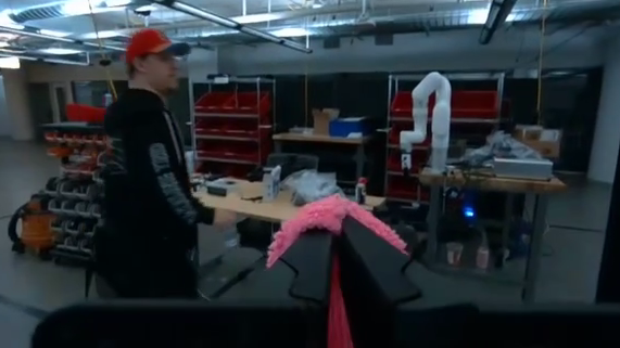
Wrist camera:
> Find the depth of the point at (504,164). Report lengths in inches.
It's about 80.1in away.
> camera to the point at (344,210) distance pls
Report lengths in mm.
It's roughly 105mm from the lens.
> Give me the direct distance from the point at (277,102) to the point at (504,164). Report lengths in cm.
~323.7cm
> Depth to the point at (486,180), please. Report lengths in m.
Somewhere near 2.015m.
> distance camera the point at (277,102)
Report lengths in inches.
Its depth is about 185.8in.
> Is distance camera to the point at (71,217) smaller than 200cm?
nope
